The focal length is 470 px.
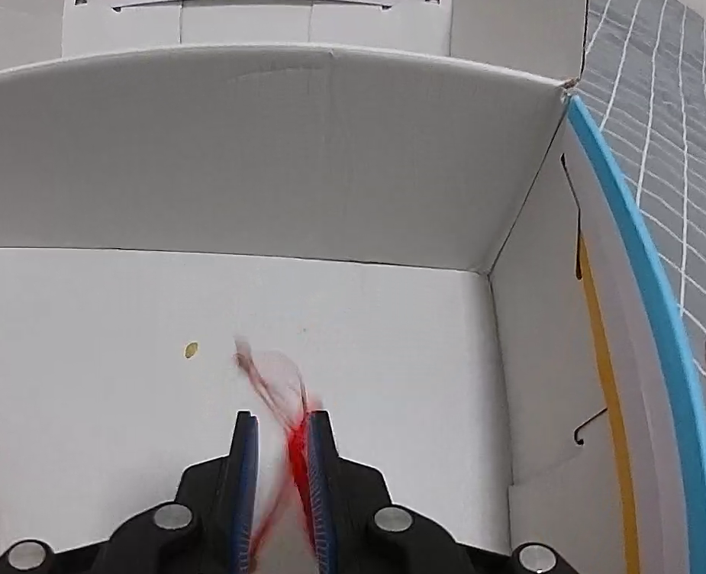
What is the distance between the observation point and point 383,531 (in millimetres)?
70

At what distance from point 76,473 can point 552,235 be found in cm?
22.7

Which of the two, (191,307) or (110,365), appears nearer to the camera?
(110,365)

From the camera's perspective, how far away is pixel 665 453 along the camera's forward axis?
94mm

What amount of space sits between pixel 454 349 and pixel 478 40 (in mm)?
211

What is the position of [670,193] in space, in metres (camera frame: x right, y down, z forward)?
(0.289, -0.086, 0.348)

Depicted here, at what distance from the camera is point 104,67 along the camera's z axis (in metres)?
0.148

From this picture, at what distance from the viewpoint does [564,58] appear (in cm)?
16.3

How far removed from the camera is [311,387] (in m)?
0.207

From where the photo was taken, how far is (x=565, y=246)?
0.165 m

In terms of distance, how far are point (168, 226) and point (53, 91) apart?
0.092 meters

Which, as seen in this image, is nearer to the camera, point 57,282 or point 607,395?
point 607,395

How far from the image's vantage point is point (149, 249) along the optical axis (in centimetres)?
23.9

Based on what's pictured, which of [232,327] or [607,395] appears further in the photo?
[232,327]

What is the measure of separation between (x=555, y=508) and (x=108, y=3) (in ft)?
1.549

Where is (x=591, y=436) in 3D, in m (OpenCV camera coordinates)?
(0.079, 0.046, 0.133)

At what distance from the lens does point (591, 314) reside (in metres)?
0.143
